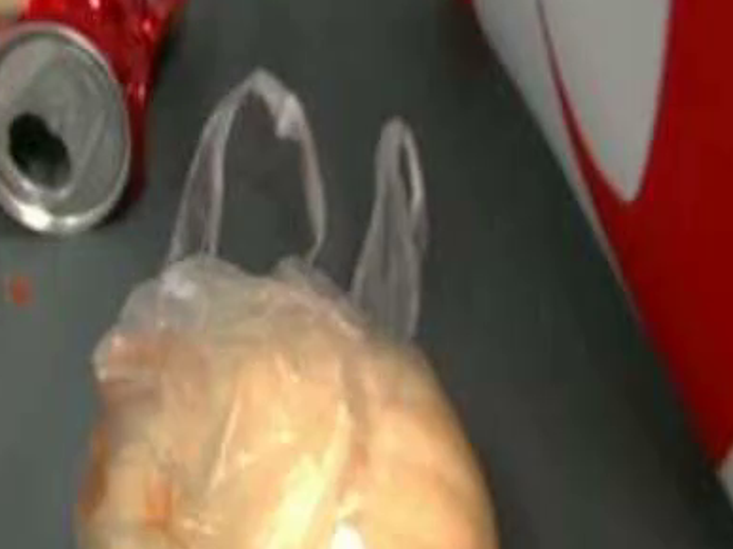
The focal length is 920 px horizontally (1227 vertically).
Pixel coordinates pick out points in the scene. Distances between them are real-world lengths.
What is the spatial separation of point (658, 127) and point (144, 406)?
10.8cm

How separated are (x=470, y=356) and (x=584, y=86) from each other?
5.7cm

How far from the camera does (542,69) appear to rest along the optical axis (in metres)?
0.24

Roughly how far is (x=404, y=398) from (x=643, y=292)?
0.08 m

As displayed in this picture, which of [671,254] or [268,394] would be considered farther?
[671,254]

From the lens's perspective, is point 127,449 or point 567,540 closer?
point 127,449

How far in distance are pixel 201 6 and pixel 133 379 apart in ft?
0.89

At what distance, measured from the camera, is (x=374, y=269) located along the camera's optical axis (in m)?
0.26

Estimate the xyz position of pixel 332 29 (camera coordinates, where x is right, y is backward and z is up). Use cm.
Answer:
(-1.5, -37.4, 7.5)

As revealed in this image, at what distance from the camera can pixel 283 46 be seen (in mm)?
370

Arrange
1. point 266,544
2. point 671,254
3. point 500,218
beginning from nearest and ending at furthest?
1. point 266,544
2. point 671,254
3. point 500,218

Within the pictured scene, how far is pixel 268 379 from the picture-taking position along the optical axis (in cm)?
15.1

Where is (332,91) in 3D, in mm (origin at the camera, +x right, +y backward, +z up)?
(-13, -336, 50)

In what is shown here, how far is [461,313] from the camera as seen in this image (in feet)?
0.81

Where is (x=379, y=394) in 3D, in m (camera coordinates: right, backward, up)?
(0.002, -0.157, -0.015)

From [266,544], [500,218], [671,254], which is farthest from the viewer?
[500,218]

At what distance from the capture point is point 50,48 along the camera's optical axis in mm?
278

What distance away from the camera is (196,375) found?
0.15 meters

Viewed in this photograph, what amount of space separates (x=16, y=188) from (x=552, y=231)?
0.17m

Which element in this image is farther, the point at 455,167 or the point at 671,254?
the point at 455,167

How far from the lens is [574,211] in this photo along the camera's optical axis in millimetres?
268

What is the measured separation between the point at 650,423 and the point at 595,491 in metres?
0.02

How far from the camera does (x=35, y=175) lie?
0.981ft
